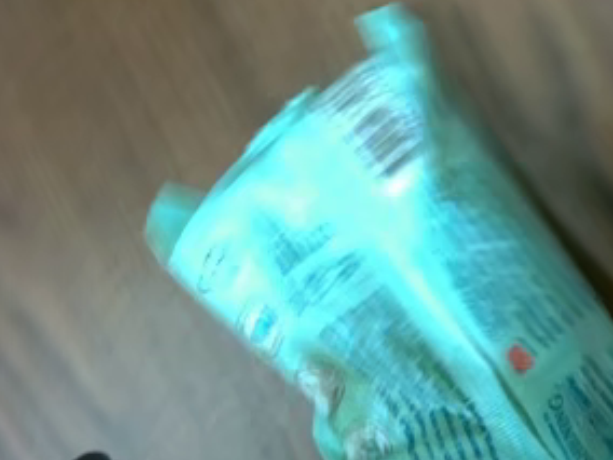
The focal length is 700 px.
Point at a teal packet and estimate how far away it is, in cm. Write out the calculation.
Position in the image: (368, 249)
Endpoints: (311, 401), (555, 242)
Size in the image = √((555 - 311)² + (401 - 242)²) = 291 px
True size ≈ 6.5 cm
Depth = focal length · true size / size in the image = 700 · 6.5 / 291 = 15.6 cm
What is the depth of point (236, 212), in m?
0.164
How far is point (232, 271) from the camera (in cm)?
16.3
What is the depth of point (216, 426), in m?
0.195
